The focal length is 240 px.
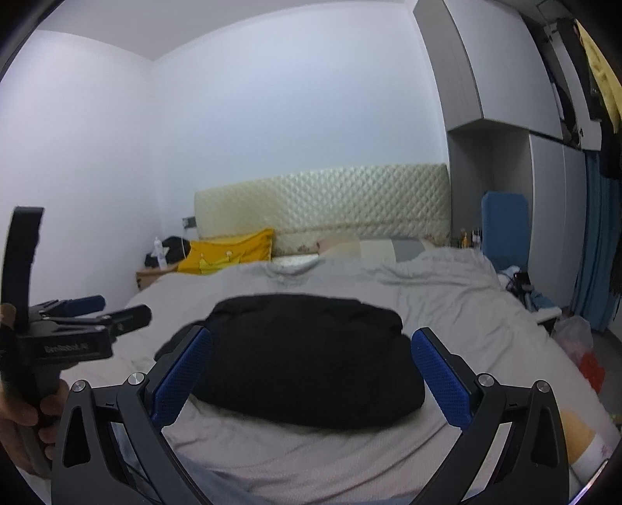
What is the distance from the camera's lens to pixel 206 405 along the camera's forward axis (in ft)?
1.420

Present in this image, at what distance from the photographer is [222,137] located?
1495 millimetres

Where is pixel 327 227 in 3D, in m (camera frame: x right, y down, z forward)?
(0.112, -0.200, 1.488)

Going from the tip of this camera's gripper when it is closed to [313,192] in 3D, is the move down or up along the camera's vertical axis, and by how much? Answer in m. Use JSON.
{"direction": "up", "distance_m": 0.452}

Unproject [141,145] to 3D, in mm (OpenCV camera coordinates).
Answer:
(-1397, -949, 1456)

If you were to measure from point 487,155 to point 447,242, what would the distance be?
70.0cm

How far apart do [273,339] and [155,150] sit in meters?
2.033

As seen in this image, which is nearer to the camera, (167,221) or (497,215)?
(497,215)

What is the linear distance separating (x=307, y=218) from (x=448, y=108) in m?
1.180

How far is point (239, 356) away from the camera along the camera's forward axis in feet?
1.345

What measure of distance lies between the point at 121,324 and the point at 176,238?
189.3 cm

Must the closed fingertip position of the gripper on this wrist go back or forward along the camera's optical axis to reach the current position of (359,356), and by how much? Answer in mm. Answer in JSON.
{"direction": "forward", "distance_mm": 267}

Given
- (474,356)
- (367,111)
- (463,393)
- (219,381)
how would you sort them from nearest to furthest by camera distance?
(463,393), (219,381), (474,356), (367,111)

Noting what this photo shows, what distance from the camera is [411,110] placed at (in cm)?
126.1

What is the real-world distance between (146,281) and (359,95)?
1.981 metres

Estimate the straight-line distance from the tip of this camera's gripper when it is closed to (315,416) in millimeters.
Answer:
298

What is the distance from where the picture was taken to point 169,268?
4.714ft

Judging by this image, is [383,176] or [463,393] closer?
[463,393]

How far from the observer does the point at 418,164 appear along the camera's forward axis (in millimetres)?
1295

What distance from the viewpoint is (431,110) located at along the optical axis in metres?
1.234

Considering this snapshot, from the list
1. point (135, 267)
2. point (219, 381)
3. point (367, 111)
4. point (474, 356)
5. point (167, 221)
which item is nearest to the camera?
point (219, 381)

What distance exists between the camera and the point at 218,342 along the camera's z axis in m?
0.443

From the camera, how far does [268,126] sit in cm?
143.3

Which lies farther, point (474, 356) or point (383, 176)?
point (383, 176)

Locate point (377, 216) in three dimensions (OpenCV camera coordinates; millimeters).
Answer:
(415, -258, 1413)

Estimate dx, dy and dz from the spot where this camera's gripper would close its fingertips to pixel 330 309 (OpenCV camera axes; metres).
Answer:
(0.045, 0.076, 0.391)

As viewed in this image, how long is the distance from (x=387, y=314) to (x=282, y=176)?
1.168 meters
